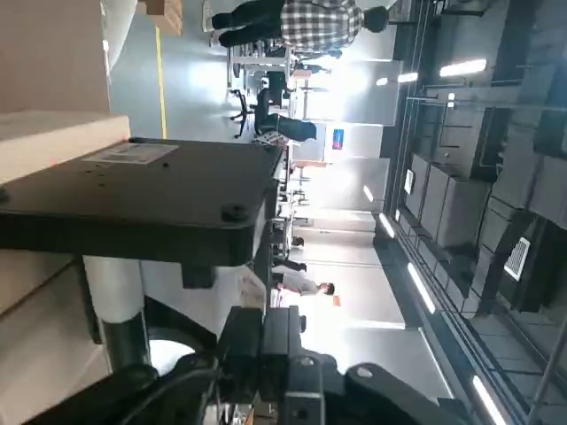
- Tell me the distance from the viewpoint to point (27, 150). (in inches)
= 8.3
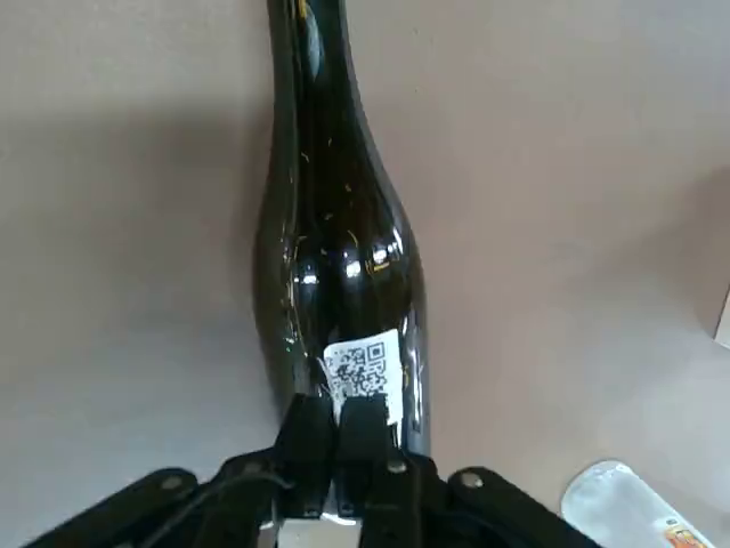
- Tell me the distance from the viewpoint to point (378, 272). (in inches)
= 7.6
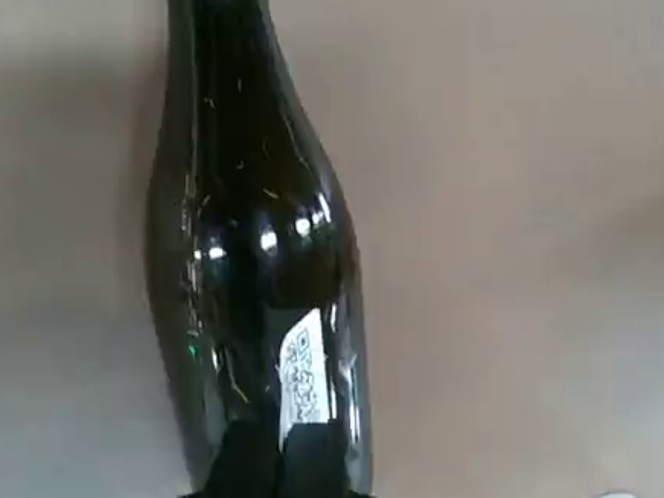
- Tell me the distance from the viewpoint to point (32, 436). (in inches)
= 10.7
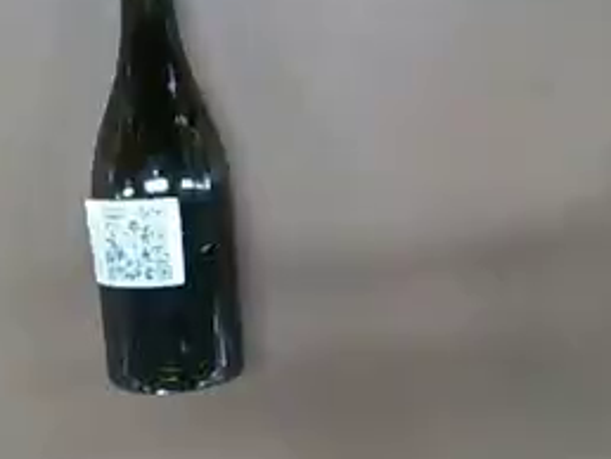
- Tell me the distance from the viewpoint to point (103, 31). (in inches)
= 22.7
